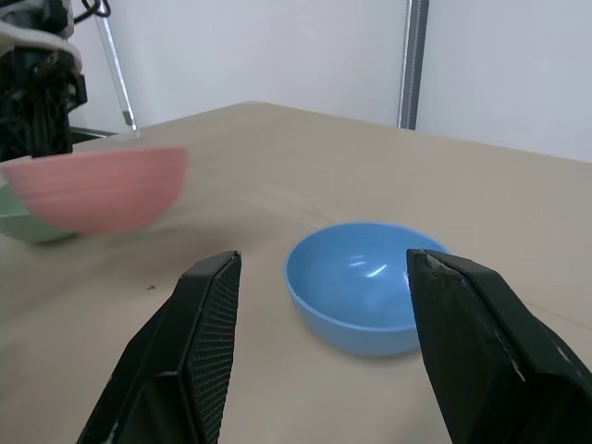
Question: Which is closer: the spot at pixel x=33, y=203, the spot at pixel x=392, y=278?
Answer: The spot at pixel x=33, y=203

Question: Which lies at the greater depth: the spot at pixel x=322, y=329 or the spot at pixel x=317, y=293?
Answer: The spot at pixel x=317, y=293

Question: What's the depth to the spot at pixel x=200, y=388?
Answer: ~2.5 inches

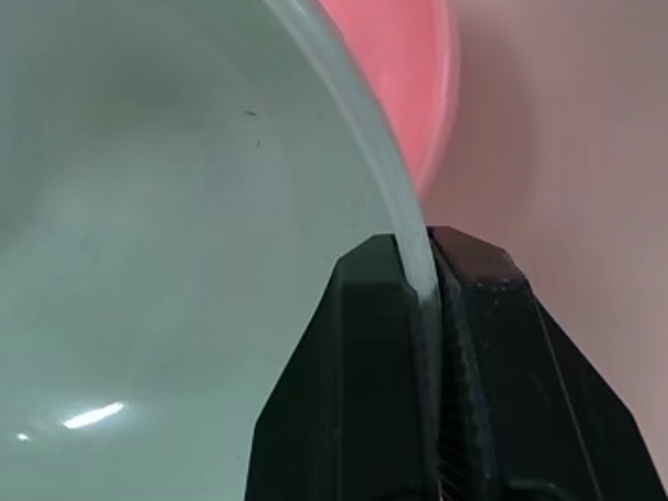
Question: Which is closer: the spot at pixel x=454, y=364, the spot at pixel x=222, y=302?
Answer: The spot at pixel x=454, y=364

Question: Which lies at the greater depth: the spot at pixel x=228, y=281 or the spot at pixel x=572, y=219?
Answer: The spot at pixel x=572, y=219

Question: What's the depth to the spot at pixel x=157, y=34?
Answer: ~4.3 inches

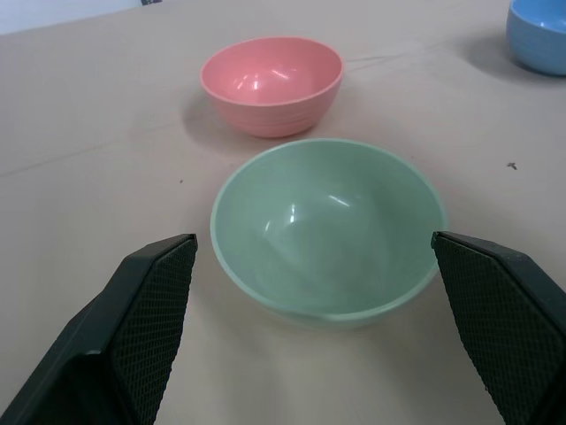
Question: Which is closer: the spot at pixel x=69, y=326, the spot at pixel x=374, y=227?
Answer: The spot at pixel x=69, y=326

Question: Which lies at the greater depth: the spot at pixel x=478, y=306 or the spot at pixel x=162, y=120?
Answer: The spot at pixel x=162, y=120

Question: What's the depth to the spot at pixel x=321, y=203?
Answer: ~10.0 inches

